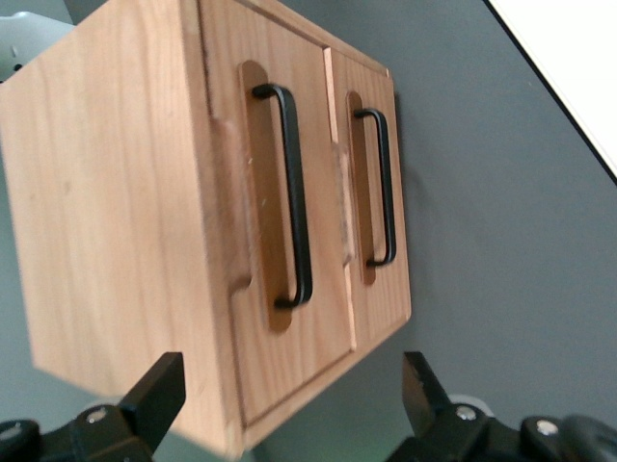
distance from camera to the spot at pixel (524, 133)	16.2 inches
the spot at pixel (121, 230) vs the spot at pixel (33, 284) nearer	the spot at pixel (121, 230)
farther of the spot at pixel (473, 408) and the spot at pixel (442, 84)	the spot at pixel (442, 84)
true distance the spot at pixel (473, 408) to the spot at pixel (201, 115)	8.3 inches
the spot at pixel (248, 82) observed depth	10.2 inches
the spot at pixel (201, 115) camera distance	9.1 inches
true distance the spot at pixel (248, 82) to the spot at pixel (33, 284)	14.1 inches
